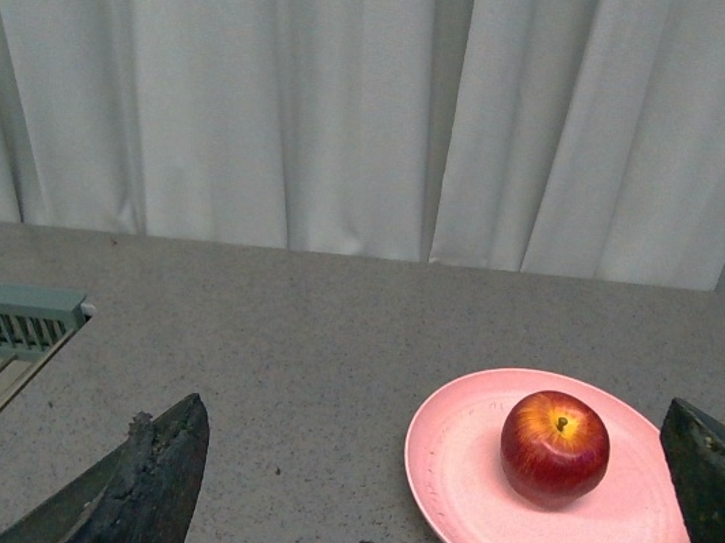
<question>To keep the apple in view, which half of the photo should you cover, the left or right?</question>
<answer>left</answer>
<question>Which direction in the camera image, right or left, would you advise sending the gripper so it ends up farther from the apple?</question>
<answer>left</answer>
